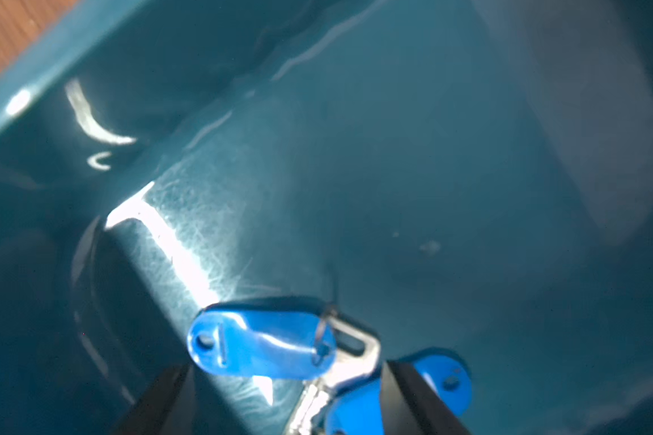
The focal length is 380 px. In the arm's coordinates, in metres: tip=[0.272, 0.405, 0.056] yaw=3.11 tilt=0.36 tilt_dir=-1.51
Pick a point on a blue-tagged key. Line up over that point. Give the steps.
Blue-tagged key: at (240, 342)
Spot straight below the gripper: (292, 334)
Gap right in the image ≈ -0.017 m
Gap up in the image ≈ -0.004 m
Image right, in the arm's axes = (cos(yaw), sin(yaw)) = (cos(3.11), sin(3.11)) = (-1.000, 0.032)
Image up, in the arm's axes = (-sin(yaw), cos(yaw)) = (-0.032, -1.000)
Move = gap right × image right + gap up × image up = -0.017 × (-1.000, 0.032) + (-0.004) × (-0.032, -1.000) = (0.017, 0.003) m
New position = tip + move = (0.272, 0.405) + (0.017, 0.003) = (0.289, 0.408) m
Length of the move = √(0.017² + 0.003²) = 0.017 m
Lined up before the move (within 0.02 m)? 0.017 < 0.02, so yes
